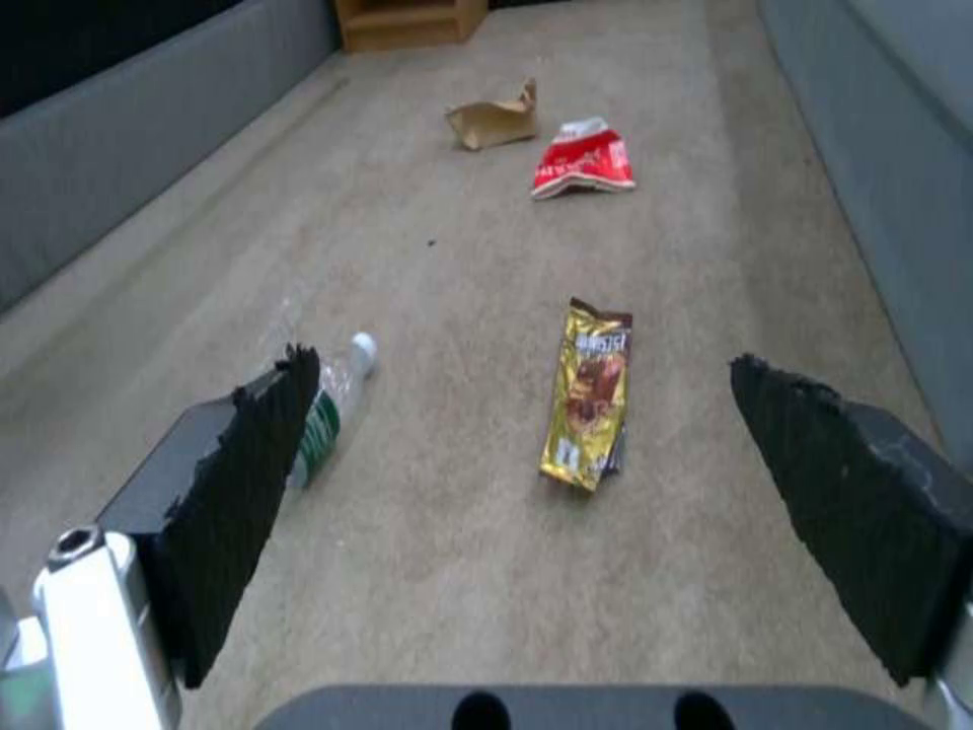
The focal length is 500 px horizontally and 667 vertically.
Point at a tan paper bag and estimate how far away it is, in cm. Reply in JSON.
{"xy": [494, 121], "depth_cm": 93.4}
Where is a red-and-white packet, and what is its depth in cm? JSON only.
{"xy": [585, 161], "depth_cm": 80.3}
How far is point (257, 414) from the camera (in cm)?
8.5
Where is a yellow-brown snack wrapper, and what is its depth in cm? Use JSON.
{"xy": [591, 392], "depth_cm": 50.5}
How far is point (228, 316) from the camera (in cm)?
69.8
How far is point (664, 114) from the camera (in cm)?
94.5
